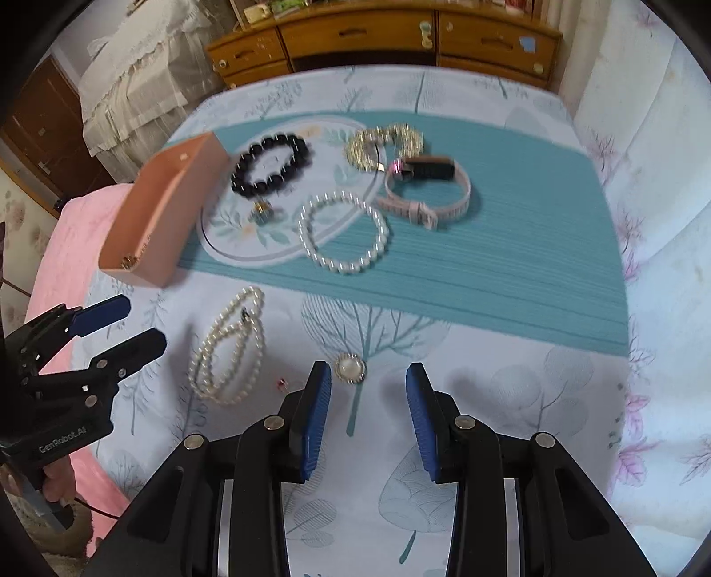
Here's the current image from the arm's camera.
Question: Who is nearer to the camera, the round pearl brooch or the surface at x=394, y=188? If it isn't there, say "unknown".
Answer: Going with the round pearl brooch.

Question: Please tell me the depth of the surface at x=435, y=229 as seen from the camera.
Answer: That's 208 millimetres.

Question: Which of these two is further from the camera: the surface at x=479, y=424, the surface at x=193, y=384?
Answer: The surface at x=193, y=384 is farther.

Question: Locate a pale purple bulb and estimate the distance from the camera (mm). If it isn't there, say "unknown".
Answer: unknown

